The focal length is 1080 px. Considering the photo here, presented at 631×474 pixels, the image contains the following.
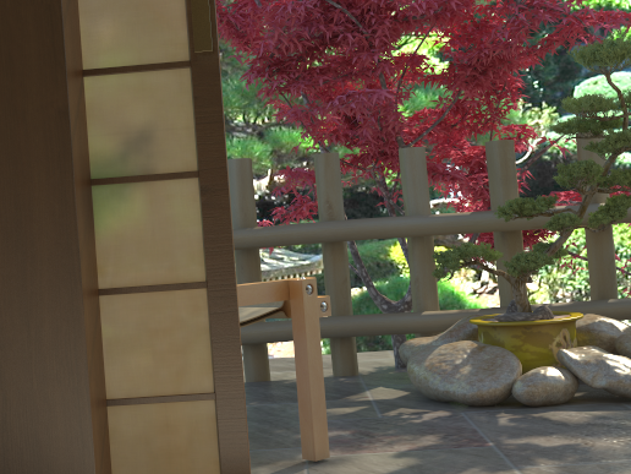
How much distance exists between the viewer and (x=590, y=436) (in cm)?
339

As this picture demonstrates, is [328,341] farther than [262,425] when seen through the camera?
Yes

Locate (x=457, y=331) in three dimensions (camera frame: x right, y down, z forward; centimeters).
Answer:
(59, 39, 461)

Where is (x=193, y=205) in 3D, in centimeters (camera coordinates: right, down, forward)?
(-27, -7, 243)

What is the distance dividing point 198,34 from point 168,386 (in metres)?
0.79

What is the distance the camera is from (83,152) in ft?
7.72

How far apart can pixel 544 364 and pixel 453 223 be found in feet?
2.90

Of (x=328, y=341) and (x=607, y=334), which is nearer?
(x=607, y=334)

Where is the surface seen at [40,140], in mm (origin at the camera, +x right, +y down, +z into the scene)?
(-573, -202, 2221)

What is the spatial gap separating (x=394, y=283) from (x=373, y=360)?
244cm

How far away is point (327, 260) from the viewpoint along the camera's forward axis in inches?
198

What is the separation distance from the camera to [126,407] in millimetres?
2435

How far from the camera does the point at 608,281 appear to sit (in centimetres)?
505

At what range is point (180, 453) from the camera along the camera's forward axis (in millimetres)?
2439

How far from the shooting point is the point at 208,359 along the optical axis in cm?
244

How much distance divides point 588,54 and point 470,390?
4.41ft

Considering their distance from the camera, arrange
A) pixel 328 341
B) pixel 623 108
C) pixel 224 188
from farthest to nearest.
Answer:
pixel 328 341 > pixel 623 108 > pixel 224 188

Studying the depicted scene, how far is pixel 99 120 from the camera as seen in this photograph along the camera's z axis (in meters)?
2.43

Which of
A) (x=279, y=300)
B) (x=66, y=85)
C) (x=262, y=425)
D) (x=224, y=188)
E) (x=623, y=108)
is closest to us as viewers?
(x=66, y=85)

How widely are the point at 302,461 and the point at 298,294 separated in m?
0.50

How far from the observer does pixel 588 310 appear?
4.95 meters

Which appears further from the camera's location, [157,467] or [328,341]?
[328,341]

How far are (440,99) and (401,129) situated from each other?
1.10 ft
